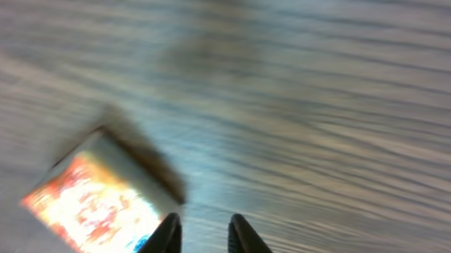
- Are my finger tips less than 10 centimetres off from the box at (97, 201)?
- yes
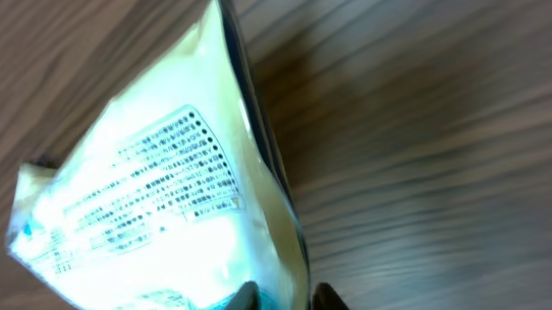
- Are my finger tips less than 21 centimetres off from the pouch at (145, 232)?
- yes
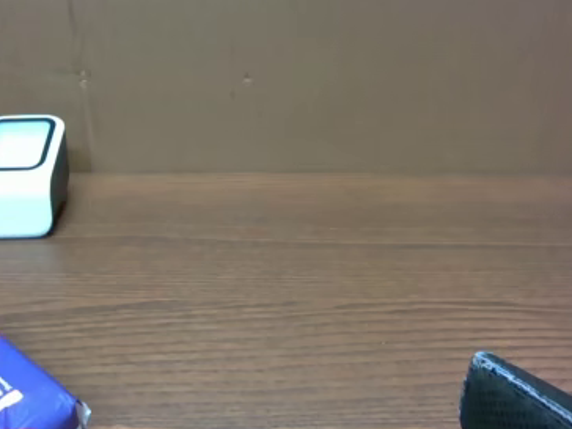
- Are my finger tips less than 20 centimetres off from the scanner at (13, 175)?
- no
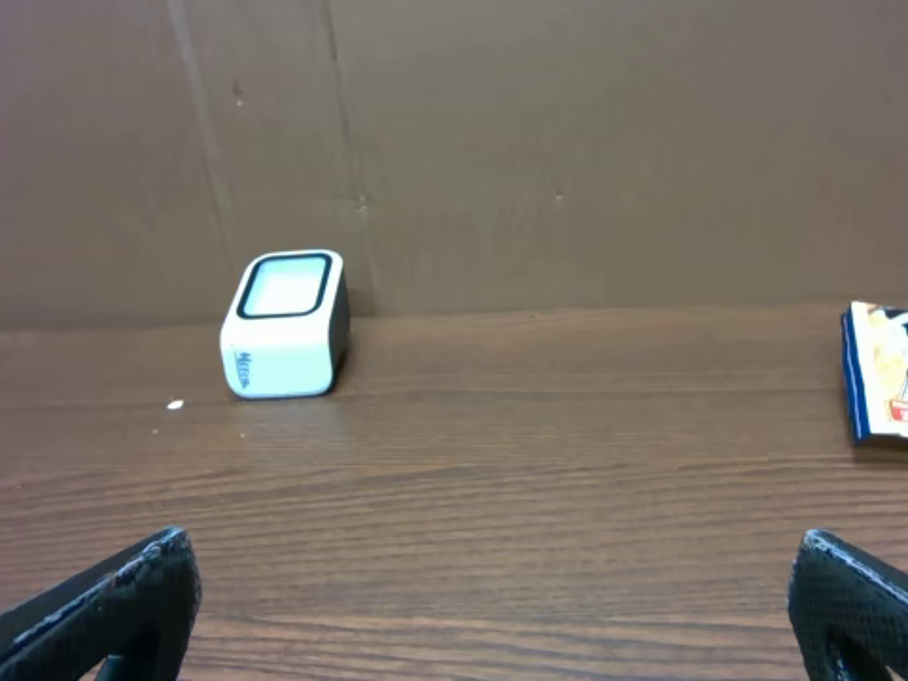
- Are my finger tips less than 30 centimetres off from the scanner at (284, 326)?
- no
